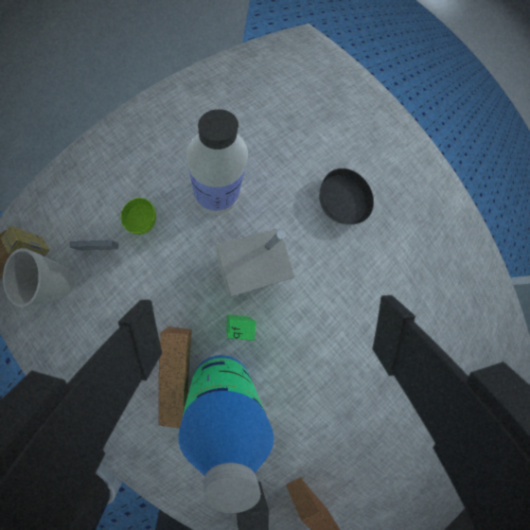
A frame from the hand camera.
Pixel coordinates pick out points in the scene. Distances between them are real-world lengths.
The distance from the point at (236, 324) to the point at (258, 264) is 61 mm.
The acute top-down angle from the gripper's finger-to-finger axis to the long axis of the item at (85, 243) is 0 deg.
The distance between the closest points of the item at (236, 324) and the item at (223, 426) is 31 mm.
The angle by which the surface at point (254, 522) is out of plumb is 90 deg.
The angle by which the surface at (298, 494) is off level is 90 deg.
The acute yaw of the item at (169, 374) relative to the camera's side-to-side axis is 84 deg.
